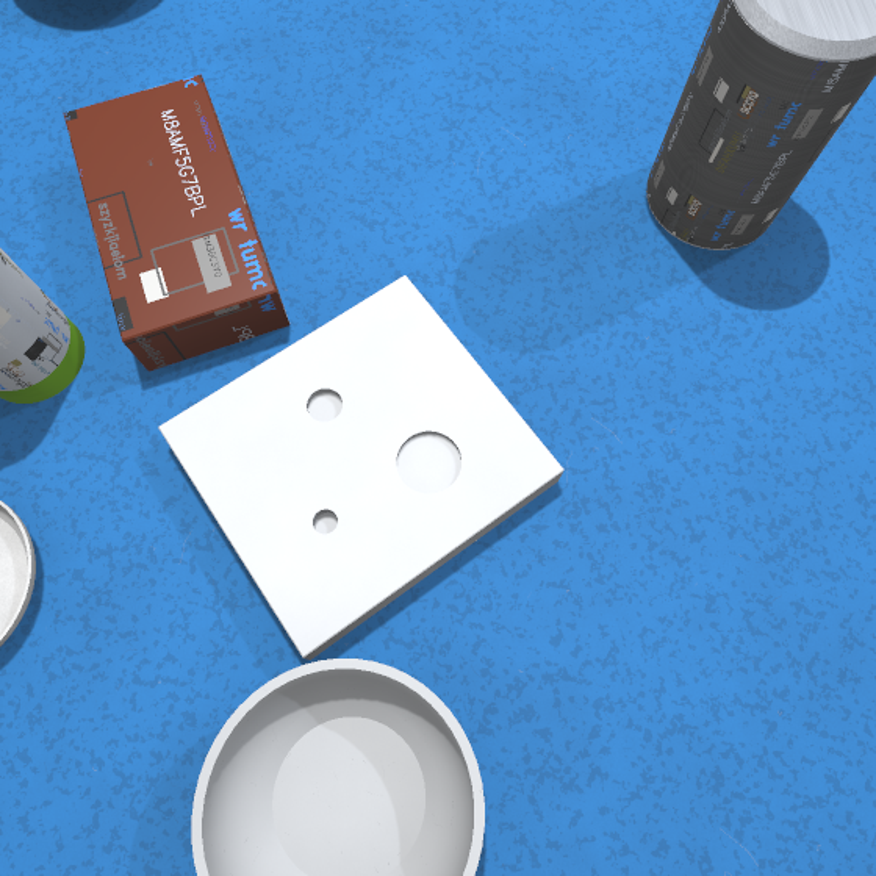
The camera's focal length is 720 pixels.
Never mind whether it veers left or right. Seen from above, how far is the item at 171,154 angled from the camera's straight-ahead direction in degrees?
21°
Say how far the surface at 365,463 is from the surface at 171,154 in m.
0.18 metres
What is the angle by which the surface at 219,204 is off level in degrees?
0°
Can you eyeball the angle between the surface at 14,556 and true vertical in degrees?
90°
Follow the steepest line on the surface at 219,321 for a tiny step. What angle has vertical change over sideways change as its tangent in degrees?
90°
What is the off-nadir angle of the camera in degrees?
20°
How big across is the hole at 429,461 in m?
0.03 metres
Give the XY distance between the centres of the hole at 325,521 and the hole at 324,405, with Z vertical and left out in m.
0.05 metres
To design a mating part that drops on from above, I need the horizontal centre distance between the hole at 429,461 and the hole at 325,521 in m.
0.05 metres
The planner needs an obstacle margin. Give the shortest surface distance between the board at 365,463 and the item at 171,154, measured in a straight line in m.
0.02 metres
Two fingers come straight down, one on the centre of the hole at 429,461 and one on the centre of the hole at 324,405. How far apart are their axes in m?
0.05 metres
